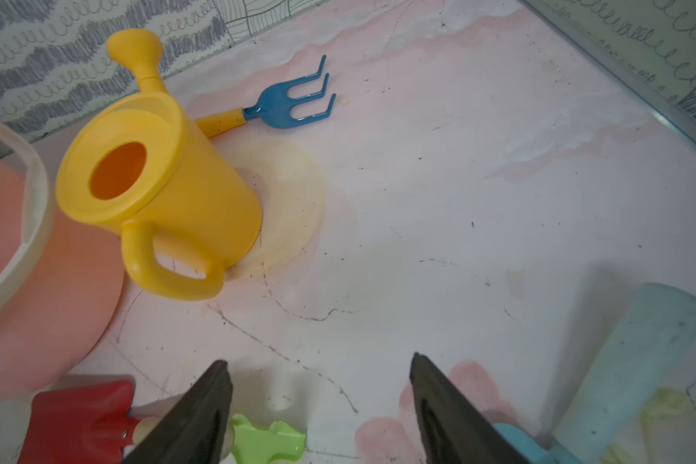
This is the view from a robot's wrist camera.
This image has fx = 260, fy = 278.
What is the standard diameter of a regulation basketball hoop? A regulation basketball hoop has an inside diameter of 18 inches, or about 46 centimetres.
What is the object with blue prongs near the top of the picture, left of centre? It is a small toy garden fork with a yellow handle.
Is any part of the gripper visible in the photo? Yes, it is.
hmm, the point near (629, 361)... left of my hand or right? Pretty sure it's right.
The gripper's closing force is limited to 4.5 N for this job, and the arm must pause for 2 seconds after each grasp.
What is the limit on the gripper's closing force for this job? The closing force is limited to 4.5 N.
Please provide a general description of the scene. Several colourful toy gardening items are spread around the edges of a pale, marked surface, leaving the middle largely clear. A yellow watering can stands beside a pink container on the left, and other tools lie nearby and along the bottom. Two dark gripper fingers extend into view from the lower edge.
